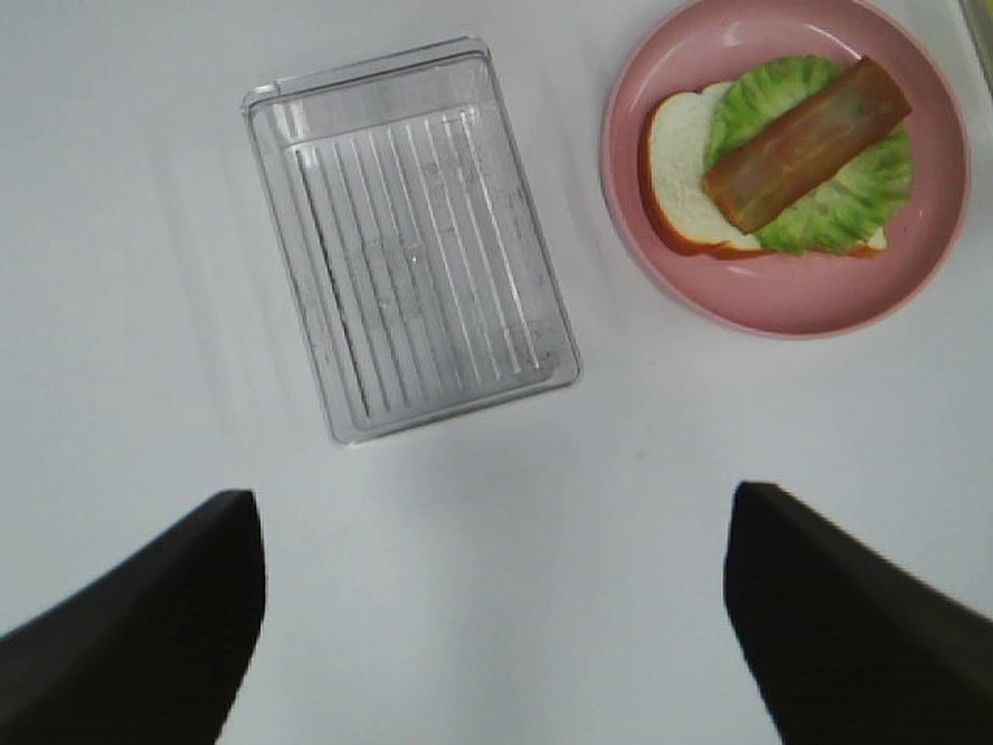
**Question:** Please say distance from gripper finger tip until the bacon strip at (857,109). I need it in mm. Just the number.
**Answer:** 403

